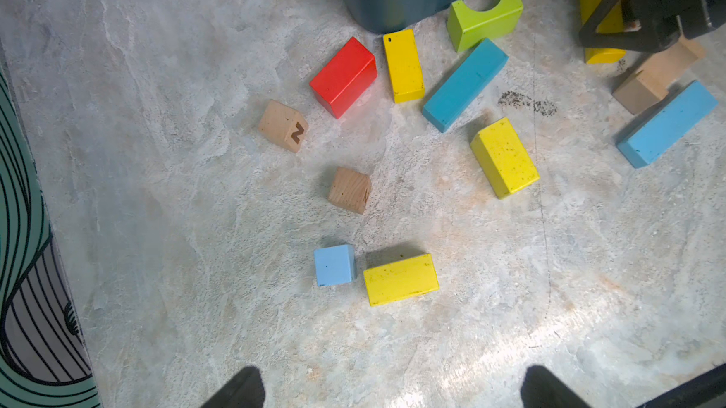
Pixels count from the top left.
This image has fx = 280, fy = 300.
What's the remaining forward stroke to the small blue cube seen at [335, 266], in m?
0.126 meters.
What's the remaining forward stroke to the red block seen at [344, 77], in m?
0.210 meters.
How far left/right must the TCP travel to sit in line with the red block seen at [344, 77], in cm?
Left 4.3 centimeters.
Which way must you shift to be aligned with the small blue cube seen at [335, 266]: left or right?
Left.
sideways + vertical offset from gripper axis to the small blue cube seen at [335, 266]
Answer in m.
Left 0.047 meters, down 0.050 meters.
